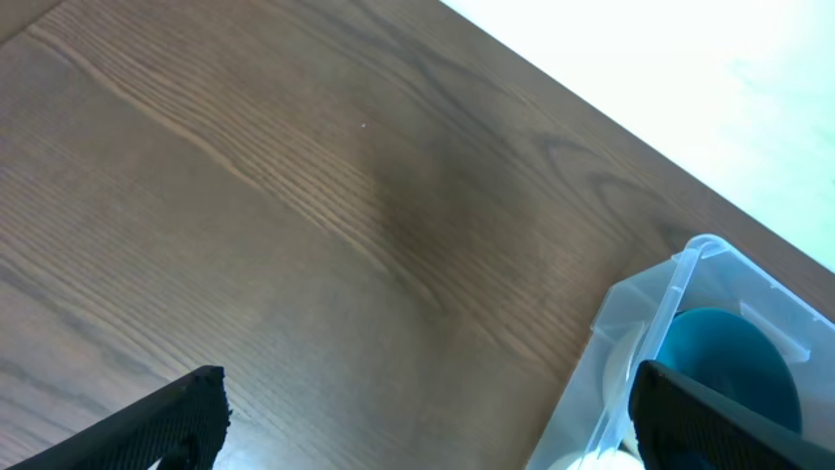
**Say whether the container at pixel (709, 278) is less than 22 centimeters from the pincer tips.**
no

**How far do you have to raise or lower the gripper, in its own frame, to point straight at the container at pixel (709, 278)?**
down: 14.6 centimeters

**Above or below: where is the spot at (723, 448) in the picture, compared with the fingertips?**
below

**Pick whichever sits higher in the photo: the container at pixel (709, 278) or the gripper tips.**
the container at pixel (709, 278)

